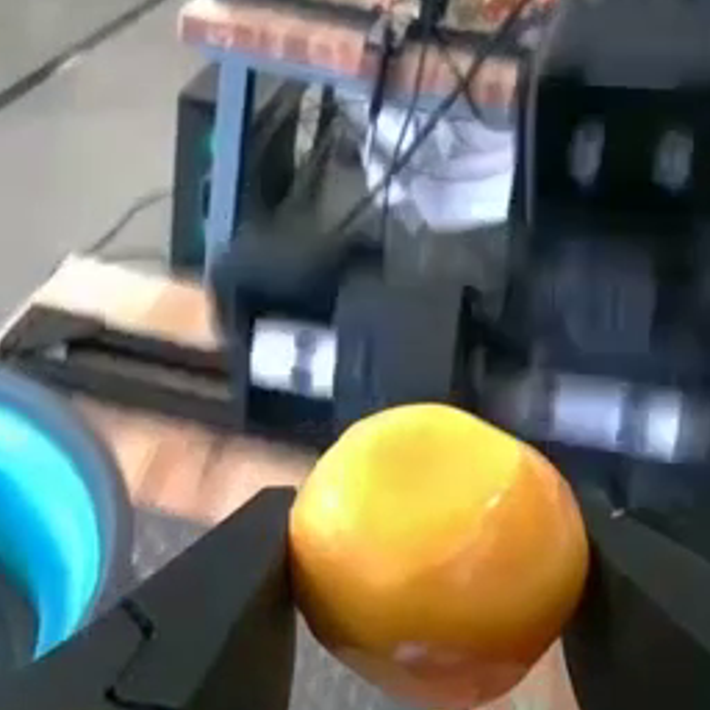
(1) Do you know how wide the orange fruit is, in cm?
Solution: 3.0 cm
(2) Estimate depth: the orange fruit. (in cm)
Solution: 8.6 cm
